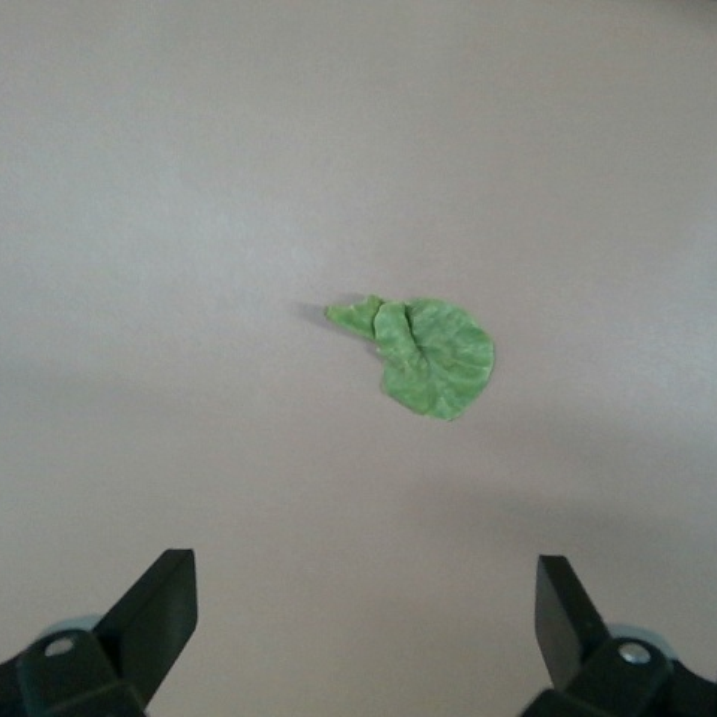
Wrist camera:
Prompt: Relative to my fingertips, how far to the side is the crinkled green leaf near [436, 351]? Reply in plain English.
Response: The off-center distance of the crinkled green leaf near [436, 351] from the gripper centerline is 3.8 cm to the right.

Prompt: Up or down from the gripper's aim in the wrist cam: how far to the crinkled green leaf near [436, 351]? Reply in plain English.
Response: In the wrist camera image, the vertical offset of the crinkled green leaf near [436, 351] from the gripper's pointing line is 4.4 cm up.

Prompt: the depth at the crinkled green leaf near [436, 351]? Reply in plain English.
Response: In this image, the depth of the crinkled green leaf near [436, 351] is roughly 50.0 cm.

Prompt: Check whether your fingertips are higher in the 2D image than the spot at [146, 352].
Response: No.

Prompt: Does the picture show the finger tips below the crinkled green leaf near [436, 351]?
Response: Yes.

